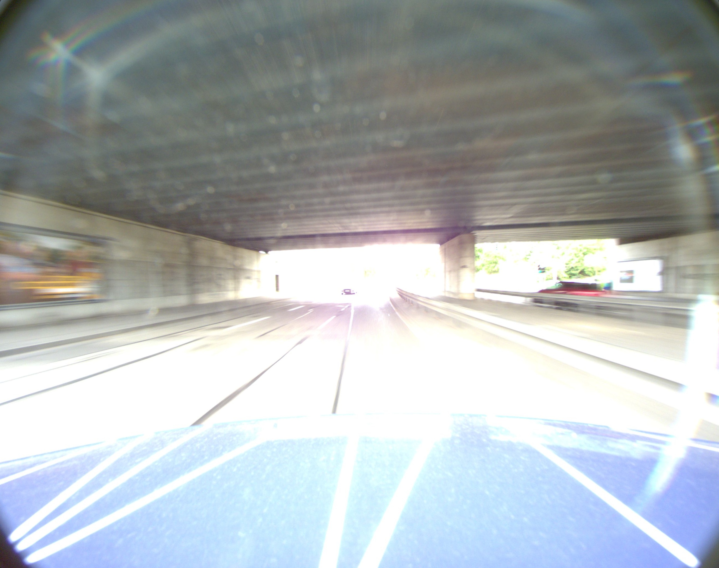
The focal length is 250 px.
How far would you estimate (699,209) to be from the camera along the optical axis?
12.9m

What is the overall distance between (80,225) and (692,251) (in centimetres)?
3587

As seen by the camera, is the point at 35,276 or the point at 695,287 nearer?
the point at 35,276

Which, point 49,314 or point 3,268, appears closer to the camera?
point 3,268

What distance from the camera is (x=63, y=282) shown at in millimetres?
10139

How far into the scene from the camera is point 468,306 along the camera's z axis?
1325cm

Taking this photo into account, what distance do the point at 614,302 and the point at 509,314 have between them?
10.2 ft

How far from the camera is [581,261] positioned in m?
64.1

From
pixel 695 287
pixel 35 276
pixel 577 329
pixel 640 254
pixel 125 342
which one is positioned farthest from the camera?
pixel 640 254

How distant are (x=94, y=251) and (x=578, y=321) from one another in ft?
64.8

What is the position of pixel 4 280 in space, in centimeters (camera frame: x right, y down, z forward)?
(-1208, -22, 855)

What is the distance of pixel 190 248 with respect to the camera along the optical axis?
1688cm

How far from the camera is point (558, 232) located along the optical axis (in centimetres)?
1989

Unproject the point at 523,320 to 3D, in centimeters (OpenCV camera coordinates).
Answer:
(567, 117, 882)

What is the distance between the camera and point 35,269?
30.5 ft

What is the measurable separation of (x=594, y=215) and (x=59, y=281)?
83.5 feet

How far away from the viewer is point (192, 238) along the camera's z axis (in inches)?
676

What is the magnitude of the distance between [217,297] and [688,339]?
23303 mm

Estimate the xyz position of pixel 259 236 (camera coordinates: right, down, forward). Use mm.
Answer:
(-7747, -3859, 19307)

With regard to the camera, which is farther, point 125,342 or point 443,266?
point 443,266

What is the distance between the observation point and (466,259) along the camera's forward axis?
1794cm

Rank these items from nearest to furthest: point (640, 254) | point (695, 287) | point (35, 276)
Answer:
1. point (35, 276)
2. point (695, 287)
3. point (640, 254)

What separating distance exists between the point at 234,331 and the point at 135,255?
8710 mm
